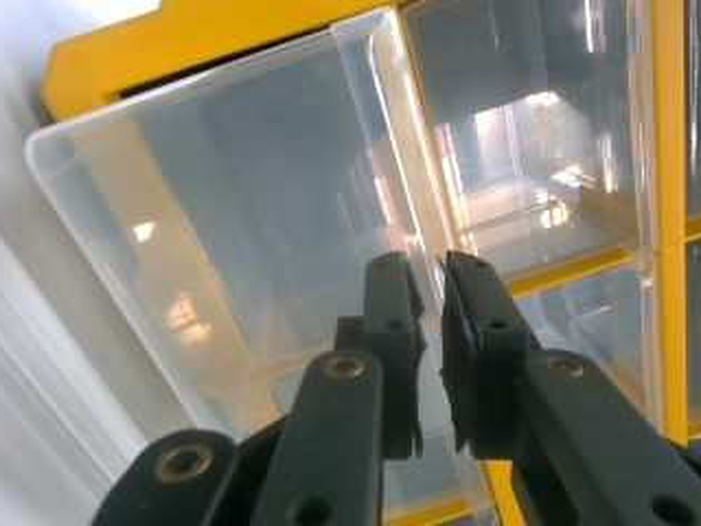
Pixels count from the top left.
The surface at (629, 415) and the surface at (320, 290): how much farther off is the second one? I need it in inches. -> Just about 4.6 inches.
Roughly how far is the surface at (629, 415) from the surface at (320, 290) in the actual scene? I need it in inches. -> Roughly 4.9 inches.
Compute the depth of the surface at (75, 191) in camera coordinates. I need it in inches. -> Depth: 4.8 inches.
